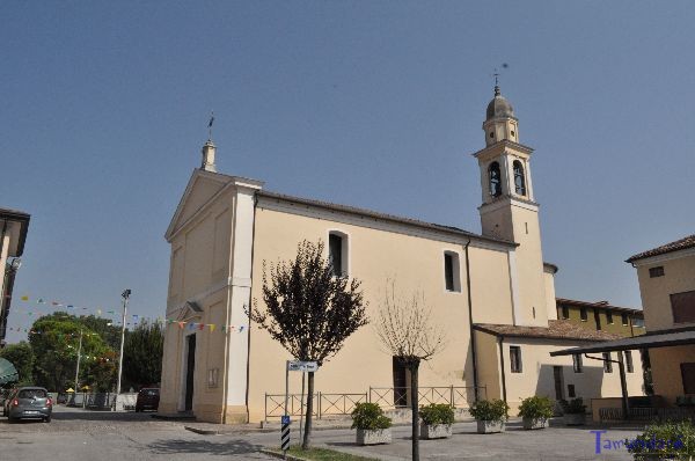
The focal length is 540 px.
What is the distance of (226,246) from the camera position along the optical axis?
21.4 metres

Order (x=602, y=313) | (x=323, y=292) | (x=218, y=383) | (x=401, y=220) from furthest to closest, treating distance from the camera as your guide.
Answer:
(x=602, y=313) → (x=401, y=220) → (x=218, y=383) → (x=323, y=292)

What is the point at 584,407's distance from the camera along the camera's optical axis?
1986 cm

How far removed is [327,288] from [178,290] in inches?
605

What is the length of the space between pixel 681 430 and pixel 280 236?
664 inches

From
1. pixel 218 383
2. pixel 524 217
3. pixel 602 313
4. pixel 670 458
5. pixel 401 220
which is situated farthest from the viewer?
pixel 602 313

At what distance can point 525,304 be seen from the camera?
2911 centimetres

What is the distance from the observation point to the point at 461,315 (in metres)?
26.4

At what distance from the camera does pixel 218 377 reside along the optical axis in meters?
20.1

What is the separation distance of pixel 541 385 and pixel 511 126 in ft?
48.6

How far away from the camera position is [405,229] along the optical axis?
25703 mm

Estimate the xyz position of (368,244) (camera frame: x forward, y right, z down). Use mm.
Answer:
(24266, 963, 650)

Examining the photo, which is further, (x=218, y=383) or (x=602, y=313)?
(x=602, y=313)

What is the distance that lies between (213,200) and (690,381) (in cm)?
2066

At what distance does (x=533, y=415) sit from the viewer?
17.9 m

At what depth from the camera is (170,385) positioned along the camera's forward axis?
25812 millimetres

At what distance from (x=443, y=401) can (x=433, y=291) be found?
5.02 m

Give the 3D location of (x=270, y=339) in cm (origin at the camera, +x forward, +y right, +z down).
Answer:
(2038, -291, 413)

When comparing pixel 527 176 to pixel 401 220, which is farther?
pixel 527 176

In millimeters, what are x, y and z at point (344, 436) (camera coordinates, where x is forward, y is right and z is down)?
(16641, -89, 6334)

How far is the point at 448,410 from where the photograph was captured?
15.7 metres

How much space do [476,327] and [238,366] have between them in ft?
40.6

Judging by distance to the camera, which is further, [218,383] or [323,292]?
[218,383]
